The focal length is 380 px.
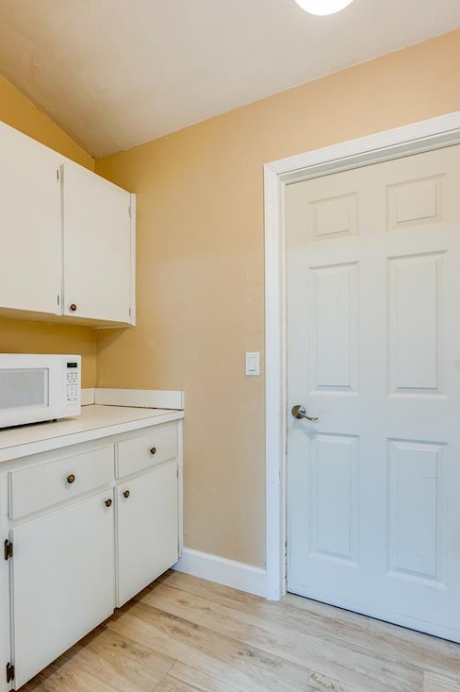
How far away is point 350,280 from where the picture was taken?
1.76 meters

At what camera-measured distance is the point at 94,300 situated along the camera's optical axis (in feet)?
6.31

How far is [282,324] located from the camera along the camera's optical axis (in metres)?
1.84

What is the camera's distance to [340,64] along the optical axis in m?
1.71

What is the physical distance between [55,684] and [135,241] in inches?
79.7

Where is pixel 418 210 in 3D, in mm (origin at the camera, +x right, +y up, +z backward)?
(756, 543, -1641)

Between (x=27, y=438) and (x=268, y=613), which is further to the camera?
(x=268, y=613)

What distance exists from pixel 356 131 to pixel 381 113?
0.10 metres

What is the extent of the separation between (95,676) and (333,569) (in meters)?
1.08

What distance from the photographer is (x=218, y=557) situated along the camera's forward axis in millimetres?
1919

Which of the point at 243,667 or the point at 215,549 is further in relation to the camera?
the point at 215,549

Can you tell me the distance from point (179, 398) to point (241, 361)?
1.36 feet

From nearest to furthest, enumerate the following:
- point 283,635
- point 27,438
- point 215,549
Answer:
point 27,438
point 283,635
point 215,549

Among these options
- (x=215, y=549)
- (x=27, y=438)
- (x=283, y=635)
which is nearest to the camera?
(x=27, y=438)

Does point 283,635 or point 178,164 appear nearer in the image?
point 283,635

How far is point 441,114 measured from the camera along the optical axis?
1.56 m

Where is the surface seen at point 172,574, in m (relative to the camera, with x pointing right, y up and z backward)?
(-0.31, -1.23, -1.99)

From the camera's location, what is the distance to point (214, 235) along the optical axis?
1978mm

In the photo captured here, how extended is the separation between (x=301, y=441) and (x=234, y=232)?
1063mm

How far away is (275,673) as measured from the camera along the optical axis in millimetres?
1361

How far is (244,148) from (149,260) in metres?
0.74

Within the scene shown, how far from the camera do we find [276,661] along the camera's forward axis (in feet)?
4.66

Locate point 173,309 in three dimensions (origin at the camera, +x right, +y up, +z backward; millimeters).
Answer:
(-309, 195, -2071)
